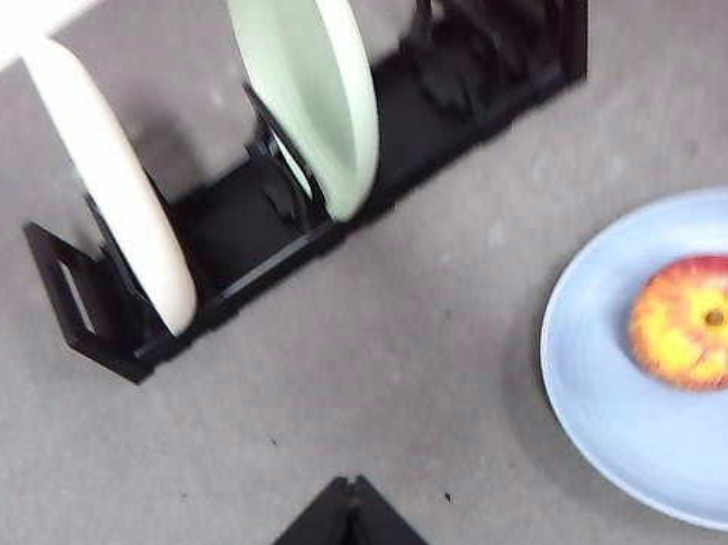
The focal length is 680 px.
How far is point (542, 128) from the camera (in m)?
0.486
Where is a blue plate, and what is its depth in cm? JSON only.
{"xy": [719, 458], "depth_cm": 37.0}
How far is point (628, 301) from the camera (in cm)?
41.6
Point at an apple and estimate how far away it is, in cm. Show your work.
Location: (709, 316)
Edges: (707, 255), (707, 389)
Span in the image = 389 - 255 = 134 px
Actual span ≈ 7.3 cm
Depth = focal length * actual span / span in the image = 680 * 7.3 / 134 = 37.0 cm
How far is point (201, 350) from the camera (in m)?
0.506
